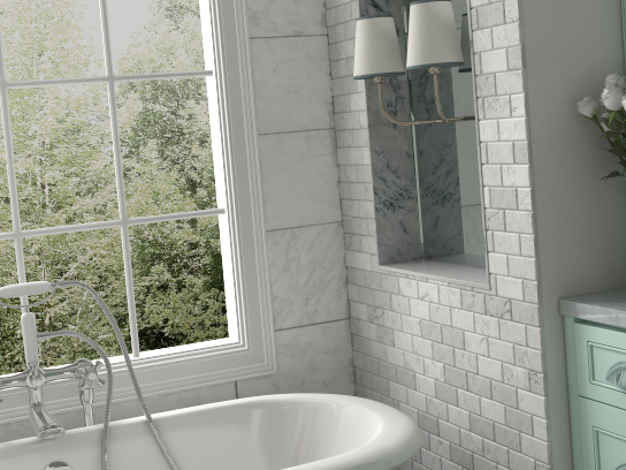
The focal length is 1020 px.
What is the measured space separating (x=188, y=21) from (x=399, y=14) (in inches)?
217

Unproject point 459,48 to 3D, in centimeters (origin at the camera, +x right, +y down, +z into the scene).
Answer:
(46, -58, 317)

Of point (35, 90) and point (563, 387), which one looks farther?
point (35, 90)

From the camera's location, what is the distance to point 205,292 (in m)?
9.19

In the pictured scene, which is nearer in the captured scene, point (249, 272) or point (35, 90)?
point (249, 272)

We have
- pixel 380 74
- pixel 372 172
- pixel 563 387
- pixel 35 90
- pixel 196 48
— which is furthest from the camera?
pixel 196 48

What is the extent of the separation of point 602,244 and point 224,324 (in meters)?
6.52

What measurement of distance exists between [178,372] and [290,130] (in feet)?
3.29

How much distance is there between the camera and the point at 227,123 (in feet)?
12.4

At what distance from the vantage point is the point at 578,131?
2.97 metres

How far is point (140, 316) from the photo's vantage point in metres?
8.95

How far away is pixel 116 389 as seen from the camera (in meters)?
3.67

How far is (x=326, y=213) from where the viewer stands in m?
3.98

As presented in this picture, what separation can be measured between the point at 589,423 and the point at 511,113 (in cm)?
90

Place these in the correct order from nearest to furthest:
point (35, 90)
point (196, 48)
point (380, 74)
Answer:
1. point (380, 74)
2. point (35, 90)
3. point (196, 48)

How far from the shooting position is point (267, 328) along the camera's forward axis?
154 inches

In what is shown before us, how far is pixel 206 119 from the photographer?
909 centimetres

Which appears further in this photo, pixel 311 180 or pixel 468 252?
pixel 311 180

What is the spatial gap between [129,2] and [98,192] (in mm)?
1670

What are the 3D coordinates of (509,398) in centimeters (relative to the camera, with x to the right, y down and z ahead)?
(59, 49, 313)

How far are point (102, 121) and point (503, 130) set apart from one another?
6216mm

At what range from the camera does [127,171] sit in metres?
8.81

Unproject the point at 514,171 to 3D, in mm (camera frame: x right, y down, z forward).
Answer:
(581, -185, 2963)
